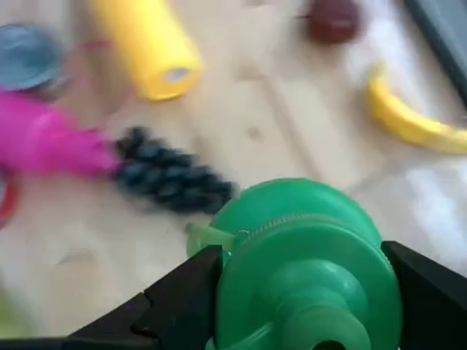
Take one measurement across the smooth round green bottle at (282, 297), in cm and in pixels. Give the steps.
Actual size: about 4.4 cm
Opposite edges: (216, 308), (396, 279)
Size in the image = sqrt((396 - 216)^2 + (308 - 279)^2) = 182 px
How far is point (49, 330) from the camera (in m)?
0.37
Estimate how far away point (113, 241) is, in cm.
39.5
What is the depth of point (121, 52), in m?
0.40
